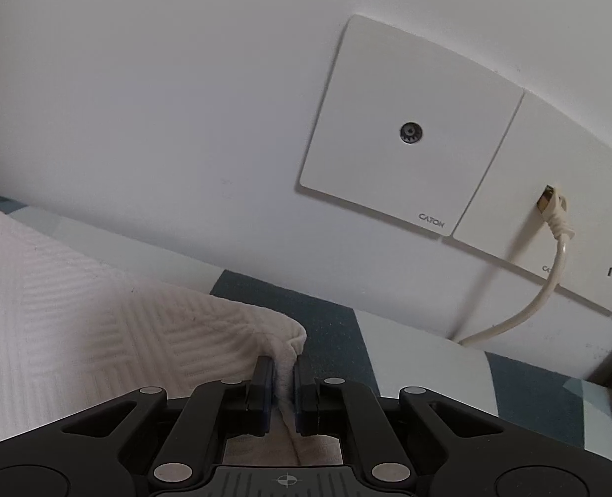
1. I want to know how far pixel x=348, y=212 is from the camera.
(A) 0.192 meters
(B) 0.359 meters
A
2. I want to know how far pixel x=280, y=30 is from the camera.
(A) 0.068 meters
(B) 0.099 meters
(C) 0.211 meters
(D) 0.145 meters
D
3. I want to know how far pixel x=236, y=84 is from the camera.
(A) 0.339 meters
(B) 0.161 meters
B
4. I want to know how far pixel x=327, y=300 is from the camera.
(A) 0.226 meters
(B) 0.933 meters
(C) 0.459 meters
A
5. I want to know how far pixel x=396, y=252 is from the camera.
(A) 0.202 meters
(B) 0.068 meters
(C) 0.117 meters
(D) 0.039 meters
A
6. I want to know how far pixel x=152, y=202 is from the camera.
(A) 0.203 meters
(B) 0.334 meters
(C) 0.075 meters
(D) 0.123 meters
A
